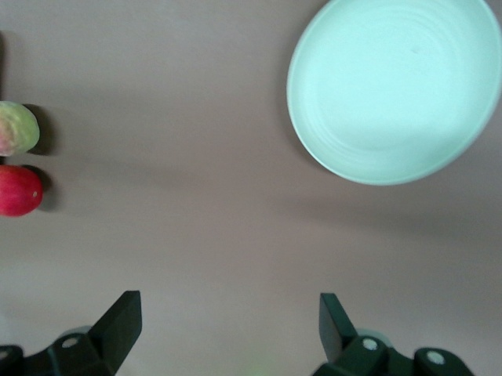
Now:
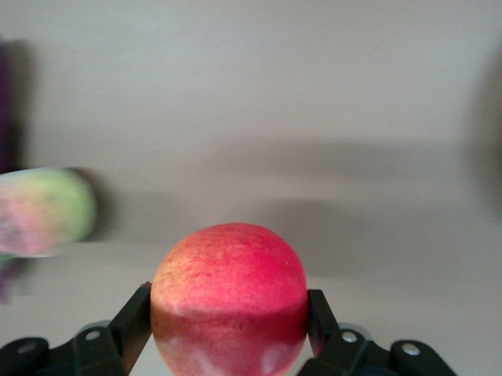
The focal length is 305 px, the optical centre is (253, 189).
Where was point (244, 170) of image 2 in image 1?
[132, 113]
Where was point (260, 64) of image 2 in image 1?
[136, 42]
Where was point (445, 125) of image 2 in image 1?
[257, 90]
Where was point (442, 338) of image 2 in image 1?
[272, 243]
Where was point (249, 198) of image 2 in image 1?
[137, 132]
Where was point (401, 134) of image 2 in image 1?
[229, 94]
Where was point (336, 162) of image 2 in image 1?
[189, 111]
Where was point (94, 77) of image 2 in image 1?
[37, 44]
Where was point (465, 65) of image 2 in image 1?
[266, 49]
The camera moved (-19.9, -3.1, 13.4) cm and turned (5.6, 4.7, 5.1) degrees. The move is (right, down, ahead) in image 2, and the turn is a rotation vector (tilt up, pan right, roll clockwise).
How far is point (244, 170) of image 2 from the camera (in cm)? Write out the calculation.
Match in image 1: (132, 113)
Lens distortion: small
Corrected for the turn = (132, 113) rotated by (-5.6, -4.7, -5.1) degrees = (99, 154)
Shift in x = 99 - 244 = -145 px
Pixels from centre = 99 - 253 = -154 px
Depth = (focal length * move right - pixels from centre * move ahead) / shift = (305 * (-19.9) - (-154) * 13.4) / (-145) = (-6069.5 - (-2063.6)) / (-145) = -4005.9 / (-145) = 27.6 cm
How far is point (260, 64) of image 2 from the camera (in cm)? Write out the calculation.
Match in image 1: (136, 42)
Lens distortion: small
Corrected for the turn = (136, 42) rotated by (-5.6, -4.7, -5.1) degrees = (100, 84)
Shift in x = 100 - 260 = -160 px
Pixels from centre = 100 - 253 = -153 px
Depth = (focal length * move right - pixels from centre * move ahead) / shift = (305 * (-19.9) - (-153) * 13.4) / (-160) = (-6069.5 - (-2050.2)) / (-160) = -4019.3 / (-160) = 25.1 cm
